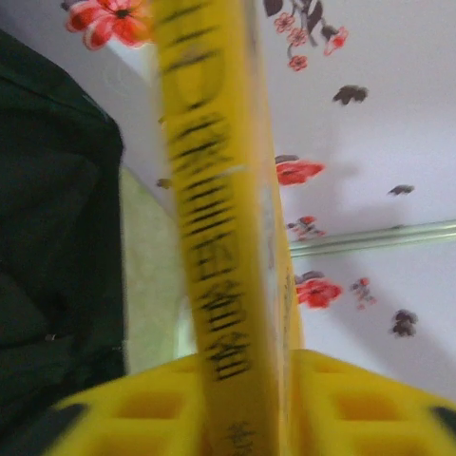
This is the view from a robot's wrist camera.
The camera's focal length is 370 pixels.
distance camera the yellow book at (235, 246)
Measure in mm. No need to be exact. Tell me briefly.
The camera is 55 millimeters from the yellow book at (235, 246).
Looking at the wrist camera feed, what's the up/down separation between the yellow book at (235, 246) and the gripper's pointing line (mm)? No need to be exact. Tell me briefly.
About 43 millimeters up.
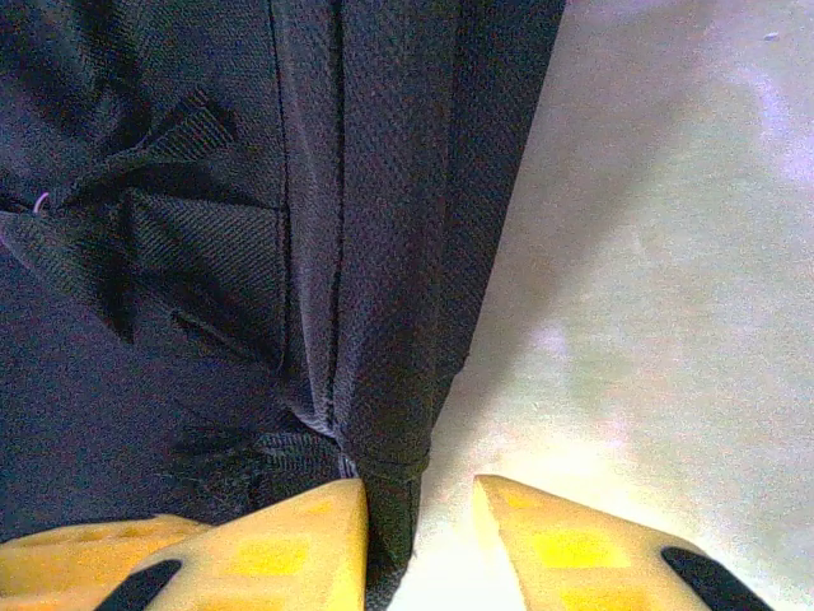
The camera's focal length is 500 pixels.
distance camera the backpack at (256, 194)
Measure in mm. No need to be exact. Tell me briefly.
The camera is 132 millimeters from the backpack.
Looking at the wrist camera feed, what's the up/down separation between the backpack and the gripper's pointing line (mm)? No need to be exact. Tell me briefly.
About 44 millimeters up.
